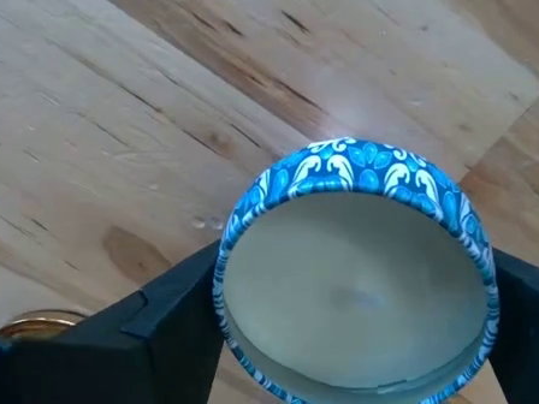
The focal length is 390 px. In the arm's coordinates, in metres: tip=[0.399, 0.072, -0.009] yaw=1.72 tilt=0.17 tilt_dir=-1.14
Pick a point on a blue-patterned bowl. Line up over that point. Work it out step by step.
Blue-patterned bowl: at (355, 271)
Going straight down, the gripper lands at: (355, 254)
Error right in the image ≈ 0.001 m
Error up in the image ≈ 0.005 m (measured parallel to the ground, though from here the point appears below the landing spot)
Image right, in the arm's axes = (cos(yaw), sin(yaw)) = (cos(1.72), sin(1.72)) = (-0.149, 0.989)
Image up, in the arm's axes = (-sin(yaw), cos(yaw)) = (-0.989, -0.149)
Move = error right * image right + error up * image up = 0.001 * (-0.149, 0.989) + 0.005 * (-0.989, -0.149) = (-0.005, 0.000) m
Goal = tip + move = (0.399, 0.072) + (-0.005, 0.000) = (0.394, 0.072) m
Length of the move = sqrt((-0.005)^2 + 0.000^2) = 0.005 m
Lined up before moving (within 0.02 m)? 0.005 < 0.02, so yes
